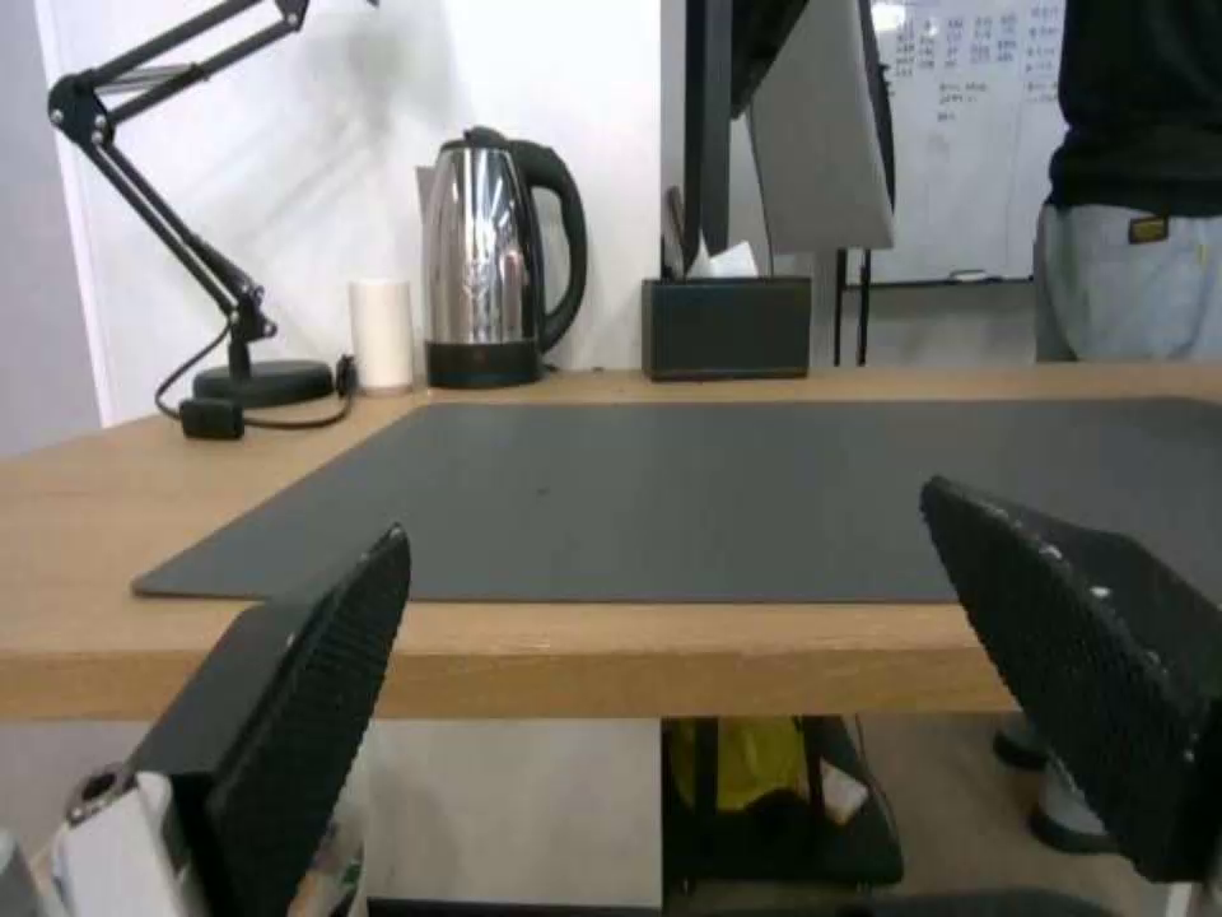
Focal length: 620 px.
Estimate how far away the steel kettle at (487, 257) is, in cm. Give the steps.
Actual size ≈ 19.8 cm
Endpoints: (424, 257), (587, 257)
Size in the image = 587 − 424 = 163 px
Distance = focal length × actual size / size in the image = 620 × 19.8 / 163 = 75.3 cm
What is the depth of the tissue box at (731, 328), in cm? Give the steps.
Actual size ≈ 20.5 cm
Endpoints: (642, 331), (810, 327)
Size in the image = √((810 − 642)² + (331 − 327)²) = 168 px
Distance = focal length × actual size / size in the image = 620 × 20.5 / 168 = 75.7 cm
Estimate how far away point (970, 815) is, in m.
1.35
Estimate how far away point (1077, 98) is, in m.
1.11
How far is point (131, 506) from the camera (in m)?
0.36
